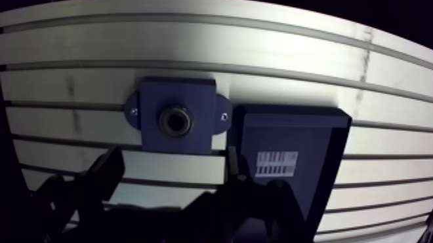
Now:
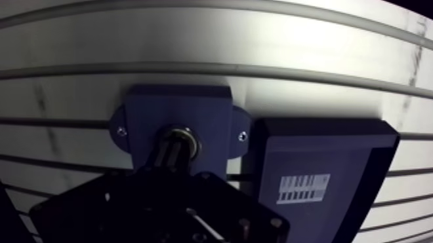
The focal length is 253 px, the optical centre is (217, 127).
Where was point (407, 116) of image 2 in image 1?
[361, 106]
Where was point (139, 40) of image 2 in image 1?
[154, 45]
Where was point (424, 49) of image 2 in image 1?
[371, 52]
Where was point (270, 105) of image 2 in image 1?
[248, 95]
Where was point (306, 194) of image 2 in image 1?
[279, 169]
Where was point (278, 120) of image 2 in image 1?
[253, 105]
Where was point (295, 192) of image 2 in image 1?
[270, 166]
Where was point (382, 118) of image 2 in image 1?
[339, 107]
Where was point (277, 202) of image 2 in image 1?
[255, 175]
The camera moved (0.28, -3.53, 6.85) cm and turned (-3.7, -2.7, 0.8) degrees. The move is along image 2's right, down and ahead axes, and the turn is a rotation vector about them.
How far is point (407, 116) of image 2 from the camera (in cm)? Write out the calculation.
Same point in image 1: (361, 106)
Lens distortion: too large to triangulate
Depth by eye ≈ 20.1 cm
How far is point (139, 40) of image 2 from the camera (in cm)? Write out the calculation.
Same point in image 1: (154, 45)
Lens distortion: too large to triangulate
Depth by eye ≈ 16.9 cm
